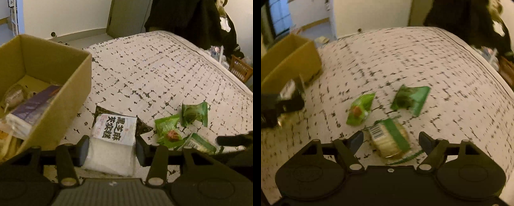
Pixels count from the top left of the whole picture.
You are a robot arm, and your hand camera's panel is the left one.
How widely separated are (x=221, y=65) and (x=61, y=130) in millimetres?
649

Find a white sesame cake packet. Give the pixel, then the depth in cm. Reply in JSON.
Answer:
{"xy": [114, 139], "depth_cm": 13.2}

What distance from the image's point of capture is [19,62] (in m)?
0.221

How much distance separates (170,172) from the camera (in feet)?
0.664

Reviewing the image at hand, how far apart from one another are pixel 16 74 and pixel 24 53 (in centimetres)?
4.6

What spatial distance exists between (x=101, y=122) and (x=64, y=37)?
137.2 cm

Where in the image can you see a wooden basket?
[242,68]

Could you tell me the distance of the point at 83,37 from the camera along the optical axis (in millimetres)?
1388

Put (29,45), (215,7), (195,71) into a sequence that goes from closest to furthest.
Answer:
1. (29,45)
2. (195,71)
3. (215,7)

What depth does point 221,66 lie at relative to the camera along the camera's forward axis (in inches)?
20.58

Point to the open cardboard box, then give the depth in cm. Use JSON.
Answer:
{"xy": [74, 97], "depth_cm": 18.5}

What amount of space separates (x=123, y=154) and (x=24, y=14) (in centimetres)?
126.1

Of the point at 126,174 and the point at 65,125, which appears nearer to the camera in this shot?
the point at 126,174

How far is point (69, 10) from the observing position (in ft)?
3.538

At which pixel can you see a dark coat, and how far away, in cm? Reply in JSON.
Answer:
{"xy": [190, 9], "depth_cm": 50.1}

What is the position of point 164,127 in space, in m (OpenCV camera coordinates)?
(0.061, 0.039, 0.227)

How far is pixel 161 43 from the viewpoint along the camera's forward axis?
49.7 cm

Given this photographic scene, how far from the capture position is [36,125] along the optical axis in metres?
0.111

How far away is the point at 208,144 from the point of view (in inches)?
8.54

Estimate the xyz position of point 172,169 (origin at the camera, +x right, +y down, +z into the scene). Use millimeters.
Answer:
(72, 102, 204)

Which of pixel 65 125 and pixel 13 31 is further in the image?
pixel 13 31
